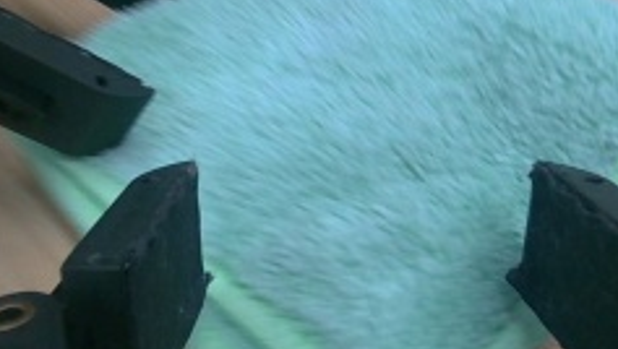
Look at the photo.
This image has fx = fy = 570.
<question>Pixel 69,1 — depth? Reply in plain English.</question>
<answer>The camera sees pixel 69,1 at a depth of 20.2 centimeters.</answer>
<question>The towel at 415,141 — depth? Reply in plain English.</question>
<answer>The camera sees the towel at 415,141 at a depth of 11.2 centimeters.</answer>
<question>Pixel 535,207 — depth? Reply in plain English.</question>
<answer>The camera sees pixel 535,207 at a depth of 8.7 centimeters.</answer>
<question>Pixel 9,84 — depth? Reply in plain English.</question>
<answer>The camera sees pixel 9,84 at a depth of 11.3 centimeters.</answer>
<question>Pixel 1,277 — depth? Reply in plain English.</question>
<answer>The camera sees pixel 1,277 at a depth of 13.5 centimeters.</answer>
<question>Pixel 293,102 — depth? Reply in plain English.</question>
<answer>The camera sees pixel 293,102 at a depth of 12.6 centimeters.</answer>
